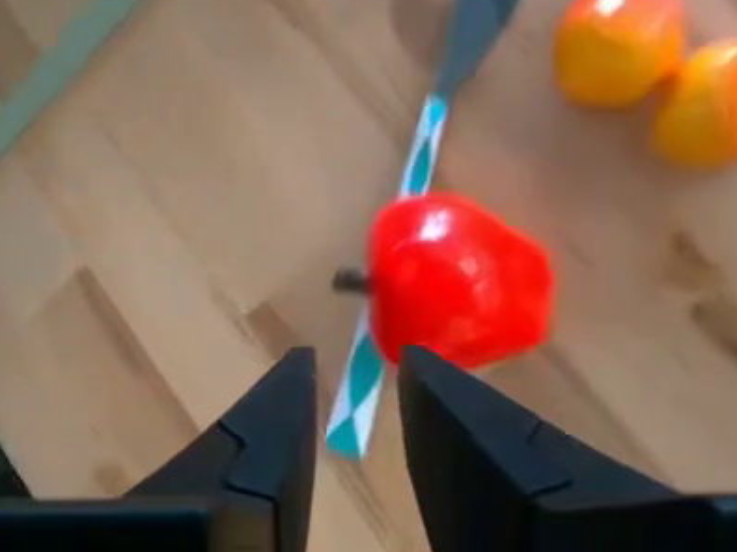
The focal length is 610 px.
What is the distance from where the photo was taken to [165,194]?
8.71 inches

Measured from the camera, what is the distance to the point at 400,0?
0.629 ft

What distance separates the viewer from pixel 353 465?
216 millimetres

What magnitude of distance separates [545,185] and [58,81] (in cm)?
18.8

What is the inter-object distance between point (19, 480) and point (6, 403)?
35mm

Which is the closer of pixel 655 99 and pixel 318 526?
pixel 655 99

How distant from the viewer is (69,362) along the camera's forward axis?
0.24 meters

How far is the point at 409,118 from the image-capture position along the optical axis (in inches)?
7.70

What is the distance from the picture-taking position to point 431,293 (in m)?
0.18

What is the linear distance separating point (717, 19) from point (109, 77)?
201mm

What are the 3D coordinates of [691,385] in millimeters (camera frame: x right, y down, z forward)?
(94, 32, 186)

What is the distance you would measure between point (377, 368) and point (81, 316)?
0.13 m

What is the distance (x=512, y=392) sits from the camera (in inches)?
7.85

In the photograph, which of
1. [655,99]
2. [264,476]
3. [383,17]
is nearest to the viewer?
[264,476]

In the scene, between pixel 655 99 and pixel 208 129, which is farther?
pixel 208 129

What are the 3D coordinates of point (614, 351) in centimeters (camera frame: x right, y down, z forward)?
(7.4, 2.3, 19.0)

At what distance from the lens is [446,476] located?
8.1cm

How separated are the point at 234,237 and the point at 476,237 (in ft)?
0.29

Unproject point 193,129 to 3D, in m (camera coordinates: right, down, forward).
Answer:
(-0.065, -0.054, 0.215)

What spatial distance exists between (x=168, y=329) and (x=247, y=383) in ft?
0.12

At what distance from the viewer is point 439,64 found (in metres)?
0.19

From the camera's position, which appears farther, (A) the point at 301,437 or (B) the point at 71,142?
(B) the point at 71,142

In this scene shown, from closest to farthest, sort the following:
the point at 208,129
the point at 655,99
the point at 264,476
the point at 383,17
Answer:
1. the point at 264,476
2. the point at 655,99
3. the point at 383,17
4. the point at 208,129
